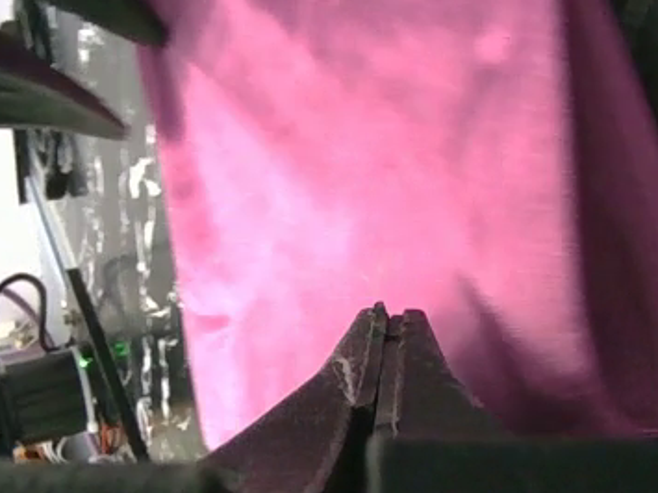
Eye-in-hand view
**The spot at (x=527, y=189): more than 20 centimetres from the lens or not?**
Nope.

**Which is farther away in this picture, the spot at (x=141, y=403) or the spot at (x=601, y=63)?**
The spot at (x=141, y=403).

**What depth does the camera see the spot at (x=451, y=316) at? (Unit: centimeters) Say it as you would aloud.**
Sixteen centimetres.

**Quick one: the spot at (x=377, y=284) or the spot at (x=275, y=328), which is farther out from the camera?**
The spot at (x=275, y=328).

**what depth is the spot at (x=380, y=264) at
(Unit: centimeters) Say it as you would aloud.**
Nineteen centimetres.

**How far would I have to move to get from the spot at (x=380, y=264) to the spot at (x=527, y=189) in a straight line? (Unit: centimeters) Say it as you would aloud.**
Six centimetres.

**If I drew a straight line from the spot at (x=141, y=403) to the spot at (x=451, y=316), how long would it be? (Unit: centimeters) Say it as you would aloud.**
Thirty-nine centimetres.

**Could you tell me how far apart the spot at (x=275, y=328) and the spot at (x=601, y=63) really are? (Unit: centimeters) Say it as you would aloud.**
Fifteen centimetres.

